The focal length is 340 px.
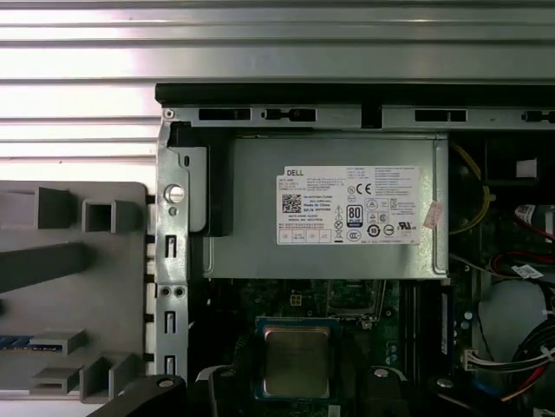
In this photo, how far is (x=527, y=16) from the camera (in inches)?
13.66

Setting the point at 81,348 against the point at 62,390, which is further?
the point at 81,348

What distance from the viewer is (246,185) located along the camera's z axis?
18.6 cm

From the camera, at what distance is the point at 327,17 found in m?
0.346

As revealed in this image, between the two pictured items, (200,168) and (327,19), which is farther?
(327,19)

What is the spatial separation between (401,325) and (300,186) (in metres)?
0.213

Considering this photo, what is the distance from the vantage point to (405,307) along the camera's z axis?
32.5cm

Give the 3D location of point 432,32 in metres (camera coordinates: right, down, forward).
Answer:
(0.157, -0.183, 0.346)

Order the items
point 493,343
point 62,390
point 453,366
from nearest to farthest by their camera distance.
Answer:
point 453,366 → point 62,390 → point 493,343

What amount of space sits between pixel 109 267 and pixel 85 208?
0.227 feet

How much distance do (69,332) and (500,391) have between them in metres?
0.416

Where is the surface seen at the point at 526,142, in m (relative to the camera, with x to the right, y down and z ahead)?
(0.138, -0.039, 0.187)

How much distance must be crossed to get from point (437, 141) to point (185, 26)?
28.6 centimetres

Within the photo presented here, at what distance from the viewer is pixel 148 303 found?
34.2 centimetres

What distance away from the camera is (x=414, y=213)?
0.186 meters

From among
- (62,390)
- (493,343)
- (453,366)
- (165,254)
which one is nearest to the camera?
(165,254)

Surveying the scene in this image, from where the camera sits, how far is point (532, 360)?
27.1cm

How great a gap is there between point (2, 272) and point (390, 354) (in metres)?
0.327

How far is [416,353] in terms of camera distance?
323 mm

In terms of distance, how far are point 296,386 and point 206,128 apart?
130 mm

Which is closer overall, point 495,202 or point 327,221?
point 327,221

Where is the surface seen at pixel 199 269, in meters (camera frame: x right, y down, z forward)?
(-0.042, 0.031, 0.184)

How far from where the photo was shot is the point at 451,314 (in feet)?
0.967
